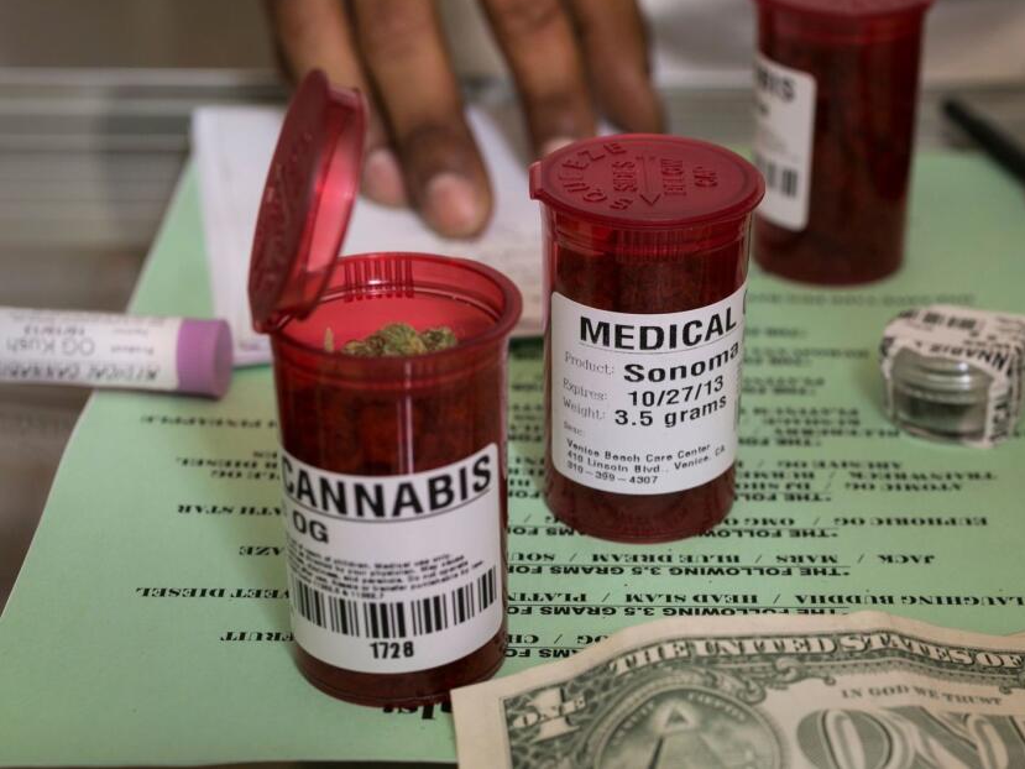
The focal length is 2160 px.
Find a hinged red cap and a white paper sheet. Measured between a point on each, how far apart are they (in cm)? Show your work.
Hinged red cap: pixel (304, 200), depth ≈ 28.8 cm
White paper sheet: pixel (370, 221), depth ≈ 45.8 cm
Gap across the image ≈ 2.2 cm
Depth gap = 45.8 - 28.8 = 17.0 cm
Straight-line distance = sqrt(gap across the image^2 + depth gap^2) = sqrt(2.2^2 + 17.0^2) = 17.1 cm
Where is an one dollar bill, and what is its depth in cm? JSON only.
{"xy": [936, 696], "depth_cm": 32.1}
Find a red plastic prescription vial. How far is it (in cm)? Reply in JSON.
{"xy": [381, 432], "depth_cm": 30.1}
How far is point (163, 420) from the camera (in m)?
0.387
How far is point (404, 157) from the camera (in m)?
0.464
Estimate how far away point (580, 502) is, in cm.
36.1
